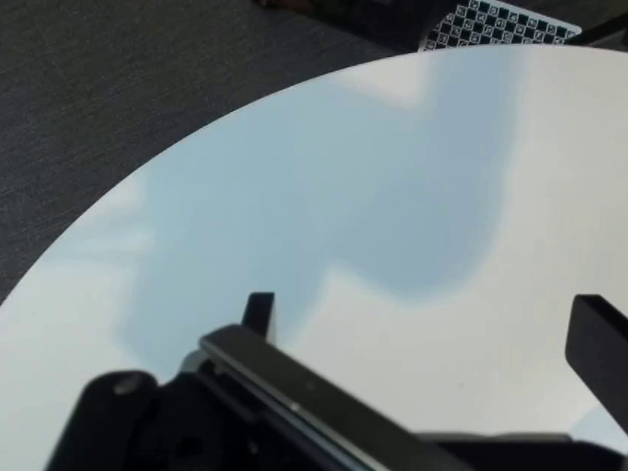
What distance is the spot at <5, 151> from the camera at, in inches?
About 49.3in from the camera.
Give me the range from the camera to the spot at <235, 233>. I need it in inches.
Close to 16.9in.
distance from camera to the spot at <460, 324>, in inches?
Close to 17.3in.
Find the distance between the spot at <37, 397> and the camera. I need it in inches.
It's roughly 17.6in from the lens.
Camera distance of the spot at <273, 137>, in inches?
It's about 16.6in away.
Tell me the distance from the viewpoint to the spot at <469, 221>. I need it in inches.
Looks like 16.9in.
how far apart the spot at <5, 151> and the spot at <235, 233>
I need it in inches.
approx 41.6in
